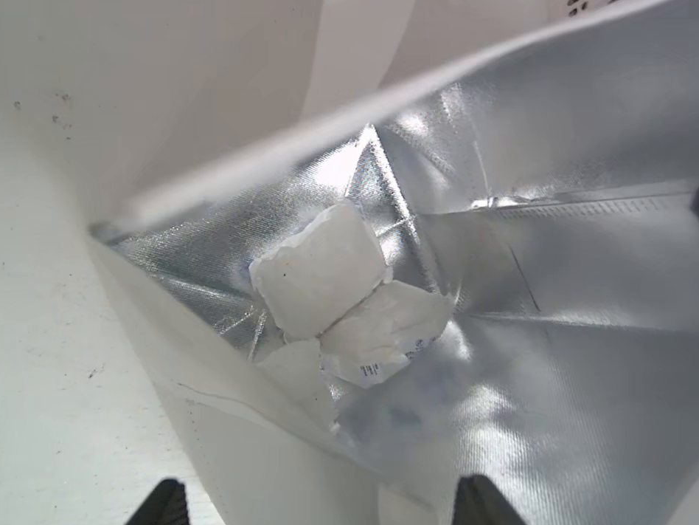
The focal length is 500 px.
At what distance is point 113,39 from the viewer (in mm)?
321

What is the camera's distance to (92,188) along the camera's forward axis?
31.0 centimetres

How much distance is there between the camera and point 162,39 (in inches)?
13.26

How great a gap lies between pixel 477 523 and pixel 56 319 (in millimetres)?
289

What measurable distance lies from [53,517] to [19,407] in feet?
0.207

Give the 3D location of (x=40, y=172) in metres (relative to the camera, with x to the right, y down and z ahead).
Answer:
(-0.193, -0.053, 0.297)

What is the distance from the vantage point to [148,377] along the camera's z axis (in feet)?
1.047

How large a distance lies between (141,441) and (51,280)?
109 mm

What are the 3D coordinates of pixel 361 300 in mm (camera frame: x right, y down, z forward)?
(8, 25, 370)

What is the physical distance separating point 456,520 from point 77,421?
27.4cm

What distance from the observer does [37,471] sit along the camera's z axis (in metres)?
0.290

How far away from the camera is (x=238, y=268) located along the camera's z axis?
34.9 centimetres

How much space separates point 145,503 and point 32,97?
11.83 inches

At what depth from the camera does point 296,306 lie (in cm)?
35.2

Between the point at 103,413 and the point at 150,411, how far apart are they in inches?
1.09

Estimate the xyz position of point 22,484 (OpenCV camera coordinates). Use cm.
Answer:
(-18.8, 11.7, 28.6)

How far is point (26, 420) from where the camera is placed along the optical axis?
28.8cm

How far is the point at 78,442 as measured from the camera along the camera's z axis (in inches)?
11.80
